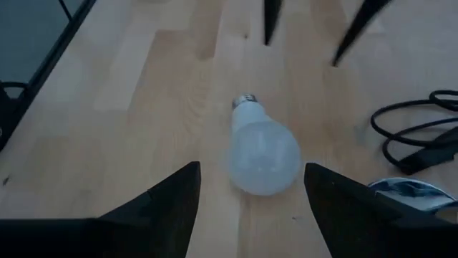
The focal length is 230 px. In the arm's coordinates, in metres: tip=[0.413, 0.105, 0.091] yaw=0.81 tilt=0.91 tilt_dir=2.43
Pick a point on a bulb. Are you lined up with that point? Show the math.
Bulb: pixel (266, 163)
Spot straight below the gripper: (250, 215)
Gap right in the picture ≈ 0.013 m
Gap up in the picture ≈ 0.031 m
Picture right, in the arm's axes = (cos(yaw), sin(yaw)) = (cos(0.81), sin(0.81)) = (0.689, 0.724)
Picture up, in the arm's axes = (-sin(yaw), cos(yaw)) = (-0.724, 0.689)
Move = gap right × picture right + gap up × picture up = 0.013 × (0.689, 0.724) + 0.031 × (-0.724, 0.689) = (-0.013, 0.031) m
New position = tip + move = (0.413, 0.105) + (-0.013, 0.031) = (0.400, 0.136) m
Distance to move = √((-0.013)² + 0.031²) = 0.034 m
Lined up (within 0.02 m)? 0.034 ≥ 0.02, so no
